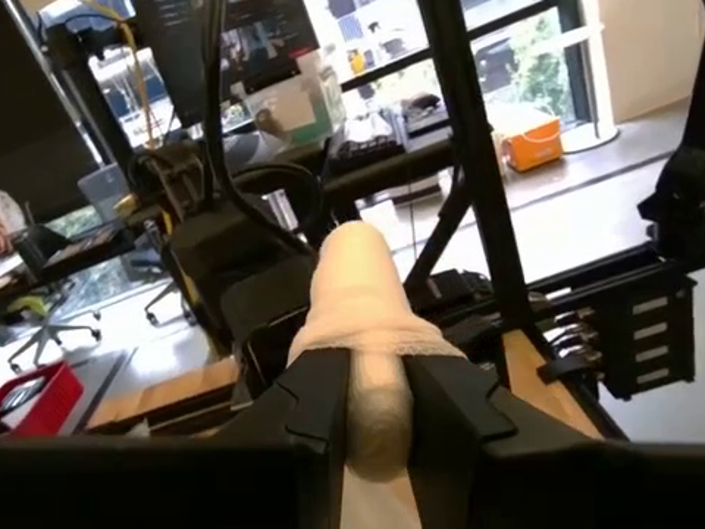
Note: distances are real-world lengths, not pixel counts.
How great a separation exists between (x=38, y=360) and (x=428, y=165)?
125.90 inches

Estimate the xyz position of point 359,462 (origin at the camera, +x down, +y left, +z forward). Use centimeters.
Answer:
(3.5, -0.1, 8.5)

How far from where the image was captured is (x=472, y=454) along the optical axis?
6.1 centimetres

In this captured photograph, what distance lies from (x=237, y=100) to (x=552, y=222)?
6.193ft

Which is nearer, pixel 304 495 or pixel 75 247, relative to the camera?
pixel 304 495

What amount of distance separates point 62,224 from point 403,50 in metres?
2.54

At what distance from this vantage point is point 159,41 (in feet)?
2.75

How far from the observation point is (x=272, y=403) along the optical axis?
6.8cm

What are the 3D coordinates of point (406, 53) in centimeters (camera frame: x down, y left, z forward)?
(-135.4, -33.7, 308.8)

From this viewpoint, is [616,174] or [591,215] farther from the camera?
[616,174]

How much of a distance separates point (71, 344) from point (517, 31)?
3.65 m

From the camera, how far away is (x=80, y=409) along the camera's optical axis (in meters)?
2.40

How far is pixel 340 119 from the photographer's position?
1.02 meters

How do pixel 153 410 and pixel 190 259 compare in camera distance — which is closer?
pixel 190 259

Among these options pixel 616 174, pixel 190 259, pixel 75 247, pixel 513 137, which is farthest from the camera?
pixel 513 137

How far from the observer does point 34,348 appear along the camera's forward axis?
3165 mm

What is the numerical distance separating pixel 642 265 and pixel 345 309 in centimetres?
73.9

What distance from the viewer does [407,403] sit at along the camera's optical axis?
0.09 m

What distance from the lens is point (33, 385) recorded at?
2.42 meters

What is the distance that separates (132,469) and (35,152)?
3.64 m

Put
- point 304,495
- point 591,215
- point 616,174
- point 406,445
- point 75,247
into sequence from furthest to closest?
point 616,174 → point 591,215 → point 75,247 → point 406,445 → point 304,495

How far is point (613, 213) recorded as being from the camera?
227.0 cm

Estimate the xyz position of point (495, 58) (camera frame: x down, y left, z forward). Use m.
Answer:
(-1.327, -0.913, 3.129)
